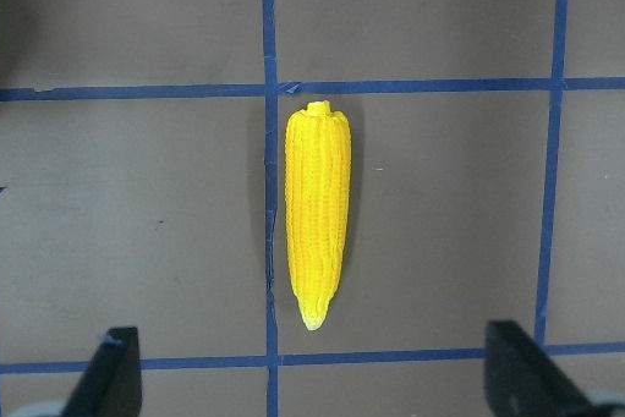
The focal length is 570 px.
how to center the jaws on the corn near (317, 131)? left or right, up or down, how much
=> Translate 0.024 metres right and 0.031 metres up.
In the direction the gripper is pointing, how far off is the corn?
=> 0.271 metres or so.
